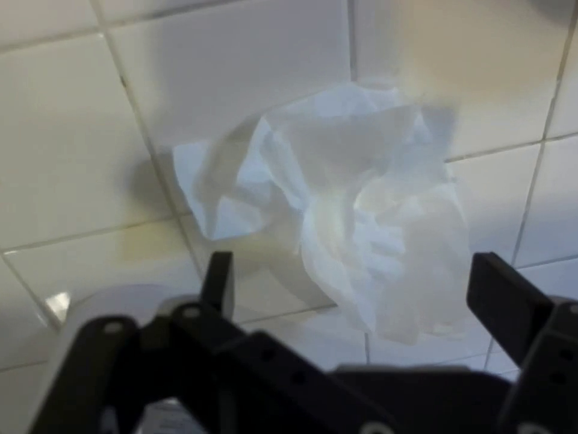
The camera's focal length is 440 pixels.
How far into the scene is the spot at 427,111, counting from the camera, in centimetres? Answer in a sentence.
Looking through the camera, the spot at 427,111 is about 24.4cm away.
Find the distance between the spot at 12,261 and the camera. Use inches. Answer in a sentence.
Along the camera's viewing axis, the spot at 12,261 is 10.6in out.
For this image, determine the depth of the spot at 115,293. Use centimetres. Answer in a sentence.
Looking through the camera, the spot at 115,293 is about 29.4cm away.
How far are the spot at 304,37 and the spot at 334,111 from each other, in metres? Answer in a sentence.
Between the spot at 304,37 and the spot at 334,111, the distance is 0.043m.
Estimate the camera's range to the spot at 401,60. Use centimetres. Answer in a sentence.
In this image, the depth of the spot at 401,60 is roughly 22.4cm.
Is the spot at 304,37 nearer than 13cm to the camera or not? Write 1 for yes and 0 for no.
0
